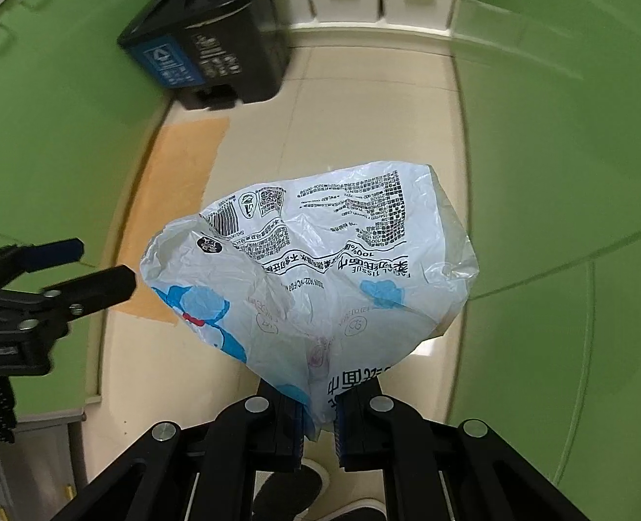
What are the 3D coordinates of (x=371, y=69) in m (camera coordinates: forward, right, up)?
(0.773, 0.156, 0.583)

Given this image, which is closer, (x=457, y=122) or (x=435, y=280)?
(x=435, y=280)

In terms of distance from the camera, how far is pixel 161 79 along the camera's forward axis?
688mm

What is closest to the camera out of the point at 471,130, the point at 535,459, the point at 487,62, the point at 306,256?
the point at 306,256

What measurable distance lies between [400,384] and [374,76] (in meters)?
0.824

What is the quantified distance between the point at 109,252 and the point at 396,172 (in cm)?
88.4

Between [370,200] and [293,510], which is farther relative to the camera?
[293,510]

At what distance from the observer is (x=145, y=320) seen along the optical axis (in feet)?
2.271

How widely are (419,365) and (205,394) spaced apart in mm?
492

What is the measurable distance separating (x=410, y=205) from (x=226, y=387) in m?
0.642

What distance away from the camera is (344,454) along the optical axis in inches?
2.40

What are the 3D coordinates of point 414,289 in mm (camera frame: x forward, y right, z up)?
(89, 29, -9)

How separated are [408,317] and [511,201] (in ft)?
1.305

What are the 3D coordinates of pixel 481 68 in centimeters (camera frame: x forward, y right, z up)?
(46.2, 33.2, 40.0)

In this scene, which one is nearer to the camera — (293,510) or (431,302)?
(431,302)

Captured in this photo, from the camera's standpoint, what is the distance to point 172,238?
94 millimetres

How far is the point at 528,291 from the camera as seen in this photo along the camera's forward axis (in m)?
0.297

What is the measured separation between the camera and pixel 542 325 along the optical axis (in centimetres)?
25.0

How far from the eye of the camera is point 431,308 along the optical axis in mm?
84

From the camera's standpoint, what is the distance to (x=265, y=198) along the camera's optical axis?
0.427 ft

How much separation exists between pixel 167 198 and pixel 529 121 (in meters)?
0.853

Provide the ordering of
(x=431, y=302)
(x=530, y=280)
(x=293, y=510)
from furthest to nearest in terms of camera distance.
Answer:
1. (x=293, y=510)
2. (x=530, y=280)
3. (x=431, y=302)

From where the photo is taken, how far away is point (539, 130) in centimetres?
27.0
